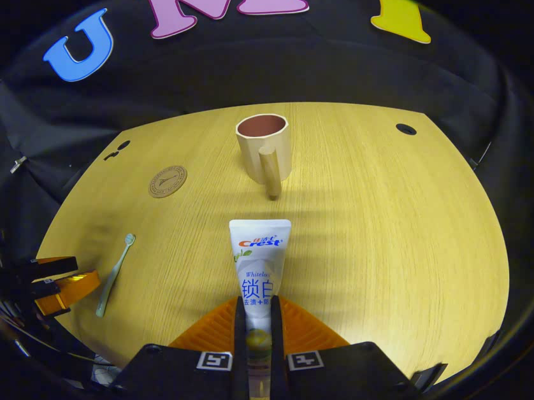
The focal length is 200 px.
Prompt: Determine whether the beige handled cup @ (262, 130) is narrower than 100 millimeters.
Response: Yes.

